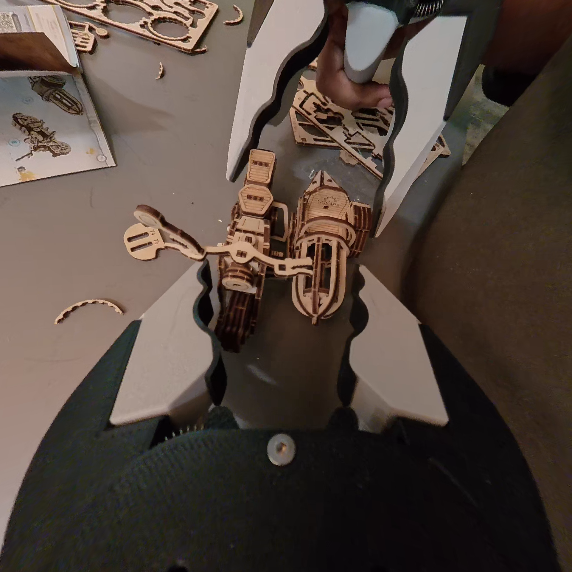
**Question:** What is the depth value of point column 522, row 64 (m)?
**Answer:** 0.211

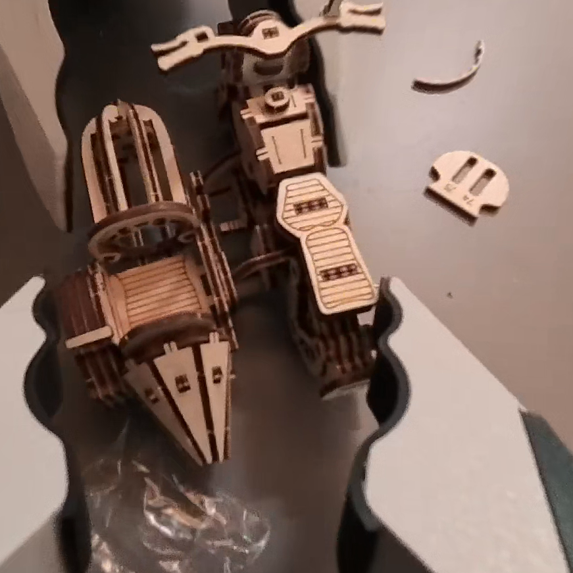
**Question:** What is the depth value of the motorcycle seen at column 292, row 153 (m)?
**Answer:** 0.151

